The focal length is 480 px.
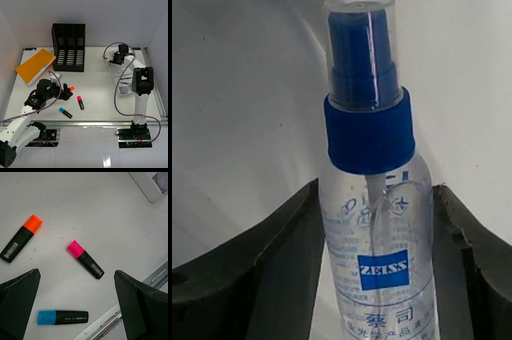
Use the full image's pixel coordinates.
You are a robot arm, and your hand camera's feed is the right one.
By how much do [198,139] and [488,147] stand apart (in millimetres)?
146

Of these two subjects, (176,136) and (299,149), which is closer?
(176,136)

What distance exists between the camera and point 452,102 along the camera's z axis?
8.27 inches

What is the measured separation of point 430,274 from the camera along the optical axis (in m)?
0.144

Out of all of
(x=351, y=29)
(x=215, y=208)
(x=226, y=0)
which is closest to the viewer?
(x=351, y=29)

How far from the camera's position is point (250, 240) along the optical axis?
0.326 feet

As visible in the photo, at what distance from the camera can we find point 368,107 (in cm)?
11.1

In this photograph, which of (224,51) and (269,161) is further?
(269,161)

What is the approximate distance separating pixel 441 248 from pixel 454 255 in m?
0.015

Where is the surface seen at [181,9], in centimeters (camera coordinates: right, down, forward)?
(-4.5, -4.6, 13.6)

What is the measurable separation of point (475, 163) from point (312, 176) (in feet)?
0.312

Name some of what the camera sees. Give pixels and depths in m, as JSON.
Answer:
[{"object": "blue cap", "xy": [370, 136], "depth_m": 0.114}]

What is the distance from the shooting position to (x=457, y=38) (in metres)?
0.194

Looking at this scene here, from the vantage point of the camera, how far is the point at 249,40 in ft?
0.494

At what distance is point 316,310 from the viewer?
0.746ft

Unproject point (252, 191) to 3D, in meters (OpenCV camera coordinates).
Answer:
(-0.032, 0.008, 0.179)

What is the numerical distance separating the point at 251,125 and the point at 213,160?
0.67 inches

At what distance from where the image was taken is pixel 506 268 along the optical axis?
7.9cm
